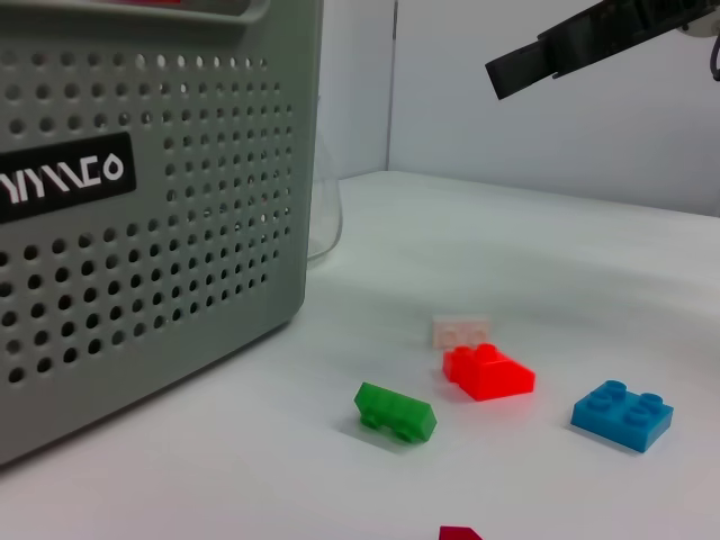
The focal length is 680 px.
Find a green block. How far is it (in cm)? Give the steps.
Position in the image: (394, 413)
Edge pixels: (354, 401), (433, 429)
Size in pixels = sqrt((433 - 354)^2 + (429 - 401)^2) = 84 px
Actual size: about 3.4 cm
Depth = focal length * actual size / size in pixels = 680 * 3.4 / 84 = 27.5 cm
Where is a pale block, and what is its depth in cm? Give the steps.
Position in the image: (460, 329)
Edge pixels: (431, 333), (488, 333)
Size in pixels = 488 - 431 = 57 px
Actual size: about 3.1 cm
Depth = focal length * actual size / size in pixels = 680 * 3.1 / 57 = 37.0 cm
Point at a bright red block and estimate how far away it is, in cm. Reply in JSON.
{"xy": [486, 372], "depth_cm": 31.0}
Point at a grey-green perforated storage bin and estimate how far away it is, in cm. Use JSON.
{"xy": [136, 225], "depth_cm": 26.3}
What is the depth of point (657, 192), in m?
0.761
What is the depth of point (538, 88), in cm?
78.9
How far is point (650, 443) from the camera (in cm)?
28.3
